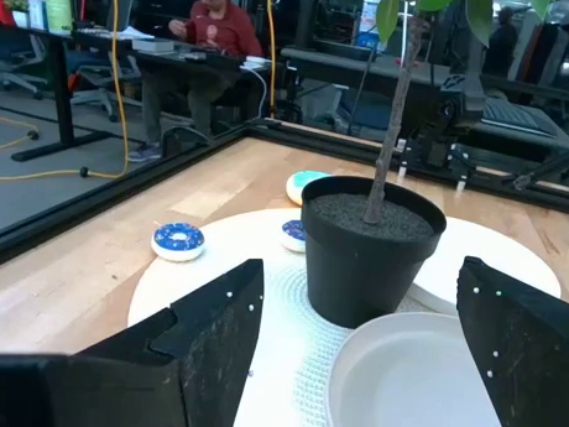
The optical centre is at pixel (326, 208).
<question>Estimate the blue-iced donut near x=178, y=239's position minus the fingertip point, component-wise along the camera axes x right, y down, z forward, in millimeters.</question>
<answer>(-153, 11, 278)</answer>
